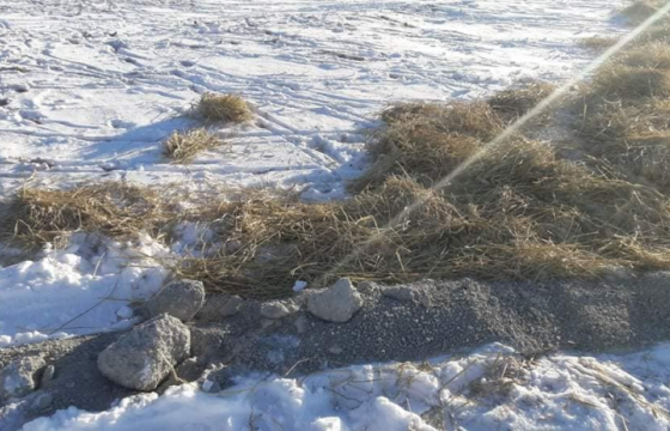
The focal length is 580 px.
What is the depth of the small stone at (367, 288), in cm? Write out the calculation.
Opposite edges: (357, 287), (378, 287)
Physical size ≈ 11.2 cm
Apparent size = 378 - 357 = 21 px
Distance from the camera = focal length · physical size / apparent size = 580 · 11.2 / 21 = 309.3 cm
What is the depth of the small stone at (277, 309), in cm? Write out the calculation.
Opposite edges: (260, 313), (299, 306)
Physical size ≈ 19.6 cm
Apparent size = √((299 - 260)² + (313 - 306)²) = 40 px
Distance from the camera = focal length · physical size / apparent size = 580 · 19.6 / 40 = 284.2 cm
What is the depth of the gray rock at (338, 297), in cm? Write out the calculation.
Opposite edges: (308, 311), (356, 288)
Physical size ≈ 26.1 cm
Apparent size = √((356 - 308)² + (311 - 288)²) = 53 px
Distance from the camera = focal length · physical size / apparent size = 580 · 26.1 / 53 = 285.6 cm
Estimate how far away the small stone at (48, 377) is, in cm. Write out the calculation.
Opposite edges: (51, 364), (43, 386)
Physical size ≈ 10.1 cm
Apparent size = √((51 - 43)² + (386 - 364)²) = 23 px
Distance from the camera = focal length · physical size / apparent size = 580 · 10.1 / 23 = 254.7 cm
